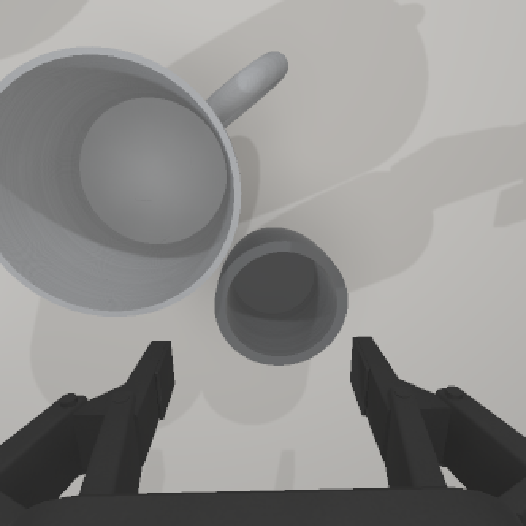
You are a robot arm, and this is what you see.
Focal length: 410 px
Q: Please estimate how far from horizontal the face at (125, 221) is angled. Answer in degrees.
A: 0
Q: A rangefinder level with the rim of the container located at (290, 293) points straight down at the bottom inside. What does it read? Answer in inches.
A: 1.7
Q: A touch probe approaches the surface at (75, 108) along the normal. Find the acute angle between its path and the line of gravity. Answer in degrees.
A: 85
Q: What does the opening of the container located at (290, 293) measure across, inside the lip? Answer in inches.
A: 2.0
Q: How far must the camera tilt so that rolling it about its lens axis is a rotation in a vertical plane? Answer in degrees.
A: 73
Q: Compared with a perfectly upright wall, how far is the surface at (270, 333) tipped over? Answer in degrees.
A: 4
